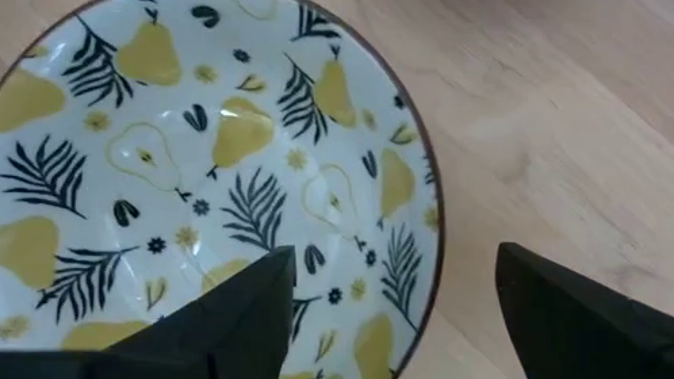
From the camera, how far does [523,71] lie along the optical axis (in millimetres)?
151

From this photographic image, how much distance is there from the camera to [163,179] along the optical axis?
0.151m

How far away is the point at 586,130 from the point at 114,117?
0.514ft

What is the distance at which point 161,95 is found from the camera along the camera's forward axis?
138 mm

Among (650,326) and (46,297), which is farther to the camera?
(46,297)

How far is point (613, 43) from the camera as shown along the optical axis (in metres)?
0.145

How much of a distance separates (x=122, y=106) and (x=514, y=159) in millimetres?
131

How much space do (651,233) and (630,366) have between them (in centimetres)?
10.7

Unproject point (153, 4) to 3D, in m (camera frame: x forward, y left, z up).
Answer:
(0.114, 0.048, 0.049)

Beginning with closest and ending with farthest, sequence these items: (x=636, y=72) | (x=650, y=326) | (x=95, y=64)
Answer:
(x=650, y=326) → (x=95, y=64) → (x=636, y=72)

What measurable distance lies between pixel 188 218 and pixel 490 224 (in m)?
0.107

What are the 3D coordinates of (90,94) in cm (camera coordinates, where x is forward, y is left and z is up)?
(12.8, 7.2, 2.8)

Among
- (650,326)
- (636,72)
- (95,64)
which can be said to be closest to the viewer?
(650,326)

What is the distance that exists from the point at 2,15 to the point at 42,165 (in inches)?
4.19

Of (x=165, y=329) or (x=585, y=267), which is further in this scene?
(x=585, y=267)

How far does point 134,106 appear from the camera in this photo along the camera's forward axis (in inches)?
5.39

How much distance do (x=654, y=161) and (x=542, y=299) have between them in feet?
0.320

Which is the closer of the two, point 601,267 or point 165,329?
point 165,329

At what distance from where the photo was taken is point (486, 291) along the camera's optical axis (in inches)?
5.97

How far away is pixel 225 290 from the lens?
0.078 metres

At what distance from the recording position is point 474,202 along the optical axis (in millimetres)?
153

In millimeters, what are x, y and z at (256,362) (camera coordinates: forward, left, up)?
(76, 14, -30)

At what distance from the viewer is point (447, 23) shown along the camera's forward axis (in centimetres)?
15.6
